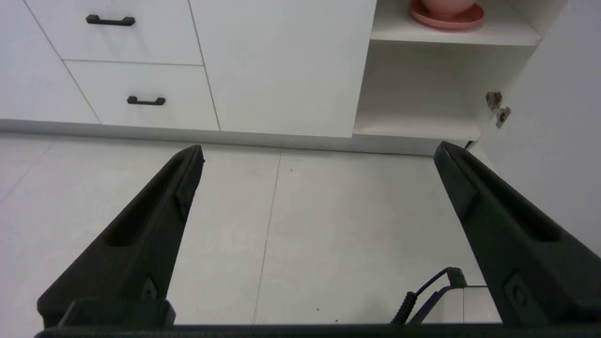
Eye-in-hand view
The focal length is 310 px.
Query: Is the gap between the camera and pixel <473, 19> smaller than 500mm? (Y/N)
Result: N
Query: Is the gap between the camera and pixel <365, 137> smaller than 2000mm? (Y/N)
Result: Y
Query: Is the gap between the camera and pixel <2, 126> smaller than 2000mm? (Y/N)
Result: Y
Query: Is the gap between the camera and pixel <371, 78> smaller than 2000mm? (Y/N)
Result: Y
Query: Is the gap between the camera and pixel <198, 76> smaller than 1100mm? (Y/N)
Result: Y
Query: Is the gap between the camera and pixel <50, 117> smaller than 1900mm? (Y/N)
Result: Y
